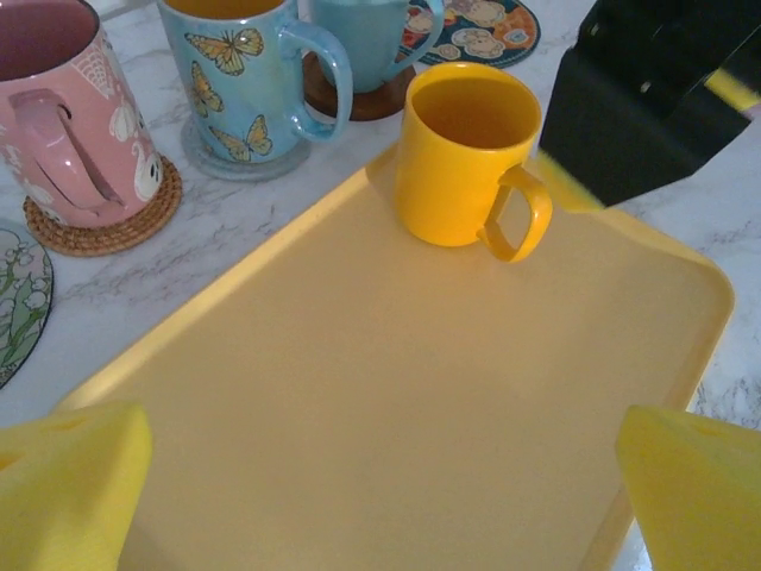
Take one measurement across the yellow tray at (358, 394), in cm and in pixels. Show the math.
Real size ≈ 36.2 cm
Edge pixels: (112, 361), (706, 361)
Size in the image = 706 − 112 = 594 px
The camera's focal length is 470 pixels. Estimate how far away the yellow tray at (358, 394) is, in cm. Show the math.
Distance = focal length × real size / size in the image = 470 × 36.2 / 594 = 28.6 cm
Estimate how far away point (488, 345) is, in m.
0.297
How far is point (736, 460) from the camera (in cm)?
6.9
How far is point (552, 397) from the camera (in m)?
0.280
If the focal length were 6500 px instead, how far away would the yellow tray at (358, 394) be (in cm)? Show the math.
Distance = focal length × real size / size in the image = 6500 × 36.2 / 594 = 396.1 cm
